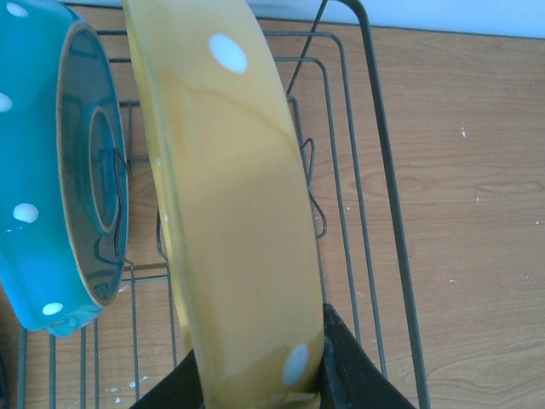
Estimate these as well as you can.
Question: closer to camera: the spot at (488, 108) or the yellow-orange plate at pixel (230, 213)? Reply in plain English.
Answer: Checking the spot at (488, 108) against the yellow-orange plate at pixel (230, 213), the one with less depth is the yellow-orange plate at pixel (230, 213).

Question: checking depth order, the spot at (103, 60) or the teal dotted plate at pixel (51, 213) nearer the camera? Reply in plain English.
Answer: Of the teal dotted plate at pixel (51, 213) and the spot at (103, 60), the one nearer the lens is the teal dotted plate at pixel (51, 213).

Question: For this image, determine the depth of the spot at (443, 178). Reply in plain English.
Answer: Looking through the camera, the spot at (443, 178) is about 36.8 cm away.

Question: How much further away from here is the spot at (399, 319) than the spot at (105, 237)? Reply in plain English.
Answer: Subtracting the depth of the spot at (105, 237) from that of the spot at (399, 319) gives 12.4 cm.

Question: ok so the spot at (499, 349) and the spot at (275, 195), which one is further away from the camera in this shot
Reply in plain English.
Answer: In terms of distance to the camera, between the spot at (499, 349) and the spot at (275, 195) the larger belongs to the spot at (499, 349).

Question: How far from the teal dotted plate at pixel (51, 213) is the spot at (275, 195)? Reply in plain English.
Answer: The Euclidean distance from the spot at (275, 195) to the teal dotted plate at pixel (51, 213) measures 11.5 cm.

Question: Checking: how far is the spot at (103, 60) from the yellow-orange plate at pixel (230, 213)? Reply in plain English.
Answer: In the real scene, the spot at (103, 60) and the yellow-orange plate at pixel (230, 213) are separated by 22.0 cm, point to point.

